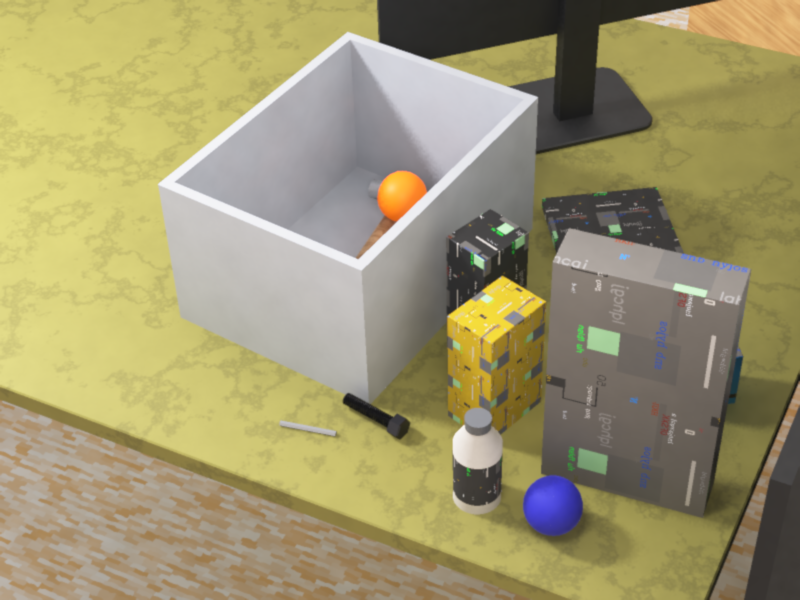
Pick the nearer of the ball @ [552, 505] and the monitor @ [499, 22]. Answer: ball
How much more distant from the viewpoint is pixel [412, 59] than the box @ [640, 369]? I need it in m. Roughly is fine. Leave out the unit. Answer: 0.4
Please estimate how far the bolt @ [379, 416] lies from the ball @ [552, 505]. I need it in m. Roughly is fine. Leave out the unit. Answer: 0.3
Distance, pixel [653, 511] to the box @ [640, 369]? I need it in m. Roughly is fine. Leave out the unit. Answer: 0.2
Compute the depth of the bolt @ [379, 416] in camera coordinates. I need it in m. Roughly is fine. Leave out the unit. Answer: 1.8
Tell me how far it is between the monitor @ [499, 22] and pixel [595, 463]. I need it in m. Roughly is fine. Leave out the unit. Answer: 0.7
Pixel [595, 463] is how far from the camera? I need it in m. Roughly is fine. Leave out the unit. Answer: 1.7
